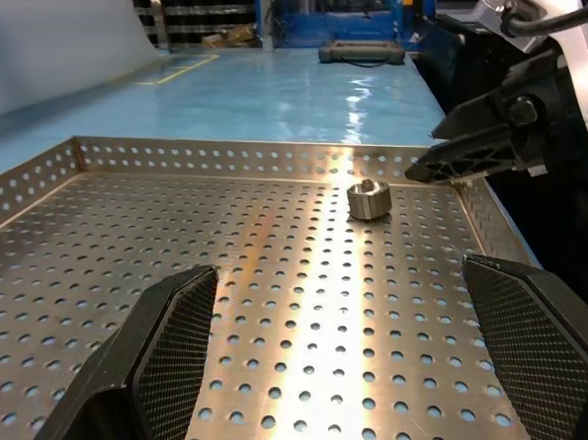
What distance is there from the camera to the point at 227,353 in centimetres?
20.6

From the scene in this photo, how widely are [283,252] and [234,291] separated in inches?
2.03

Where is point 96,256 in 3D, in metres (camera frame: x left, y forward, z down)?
(0.143, 0.283, 0.026)

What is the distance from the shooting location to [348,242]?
0.294 meters

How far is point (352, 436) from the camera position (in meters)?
0.167

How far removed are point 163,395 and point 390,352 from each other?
15.8 cm

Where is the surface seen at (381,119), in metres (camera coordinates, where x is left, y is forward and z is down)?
(-0.130, 0.571, -0.148)

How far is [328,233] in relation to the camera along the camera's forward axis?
0.303m

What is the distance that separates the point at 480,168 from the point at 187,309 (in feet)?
0.719

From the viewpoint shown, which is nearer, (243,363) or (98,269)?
(243,363)

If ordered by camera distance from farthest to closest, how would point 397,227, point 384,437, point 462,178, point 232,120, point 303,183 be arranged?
point 232,120 → point 303,183 → point 397,227 → point 462,178 → point 384,437

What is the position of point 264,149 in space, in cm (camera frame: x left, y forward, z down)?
(2.9, 38.3, -6.9)

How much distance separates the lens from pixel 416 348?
205 millimetres

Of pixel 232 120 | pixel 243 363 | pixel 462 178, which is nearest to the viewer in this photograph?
pixel 243 363

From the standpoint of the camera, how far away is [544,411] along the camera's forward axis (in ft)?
0.231

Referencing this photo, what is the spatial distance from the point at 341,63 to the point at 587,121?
91.8cm

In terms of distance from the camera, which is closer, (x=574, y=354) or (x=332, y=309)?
(x=574, y=354)

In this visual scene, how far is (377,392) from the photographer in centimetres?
18.5

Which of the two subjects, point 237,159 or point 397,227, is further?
point 237,159

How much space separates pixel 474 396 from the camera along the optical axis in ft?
0.591

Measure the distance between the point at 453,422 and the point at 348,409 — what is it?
4.6cm

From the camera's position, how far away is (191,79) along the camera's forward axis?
87.1 centimetres

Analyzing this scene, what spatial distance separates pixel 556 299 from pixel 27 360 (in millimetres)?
240
